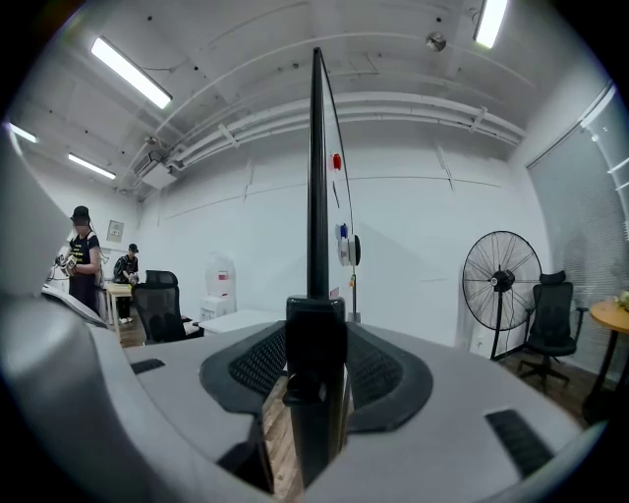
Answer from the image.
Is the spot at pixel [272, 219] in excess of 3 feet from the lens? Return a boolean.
true
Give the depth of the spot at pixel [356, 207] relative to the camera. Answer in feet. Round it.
The spot at pixel [356, 207] sits about 5 feet away.
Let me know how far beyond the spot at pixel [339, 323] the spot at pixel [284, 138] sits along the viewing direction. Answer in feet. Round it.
That's about 6 feet.
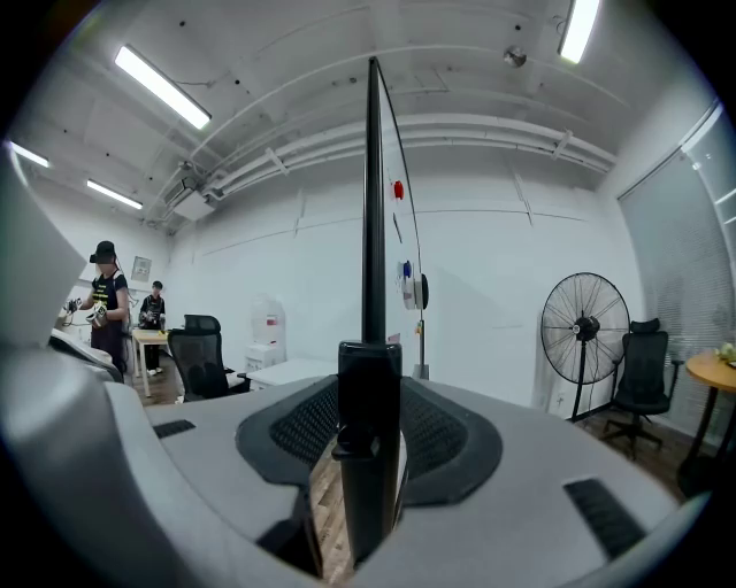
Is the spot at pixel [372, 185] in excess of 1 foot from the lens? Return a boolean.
false
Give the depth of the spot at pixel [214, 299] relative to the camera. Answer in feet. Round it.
The spot at pixel [214, 299] sits about 7 feet away.
